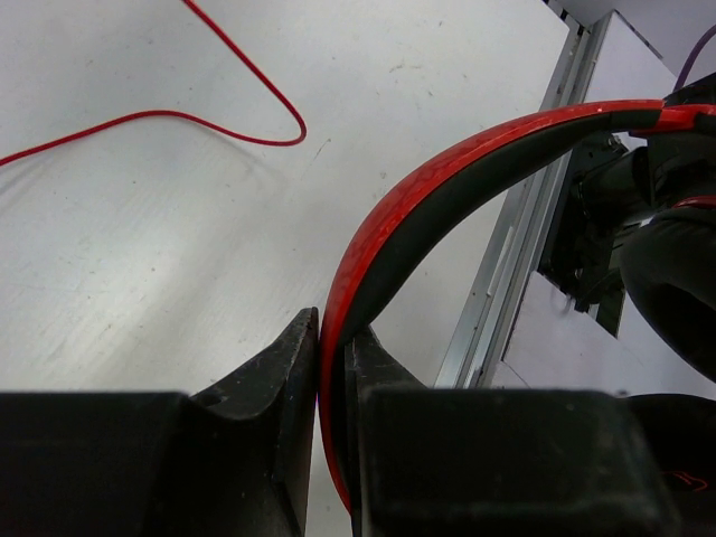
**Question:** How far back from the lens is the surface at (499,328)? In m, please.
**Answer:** 0.348

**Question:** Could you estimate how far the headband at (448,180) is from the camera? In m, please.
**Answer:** 0.110

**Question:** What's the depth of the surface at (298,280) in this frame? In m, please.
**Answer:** 0.285

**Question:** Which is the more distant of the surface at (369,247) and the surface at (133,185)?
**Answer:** surface at (133,185)

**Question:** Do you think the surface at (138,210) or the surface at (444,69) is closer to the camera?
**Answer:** surface at (138,210)

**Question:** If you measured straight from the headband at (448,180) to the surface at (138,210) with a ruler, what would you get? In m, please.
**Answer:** 0.205

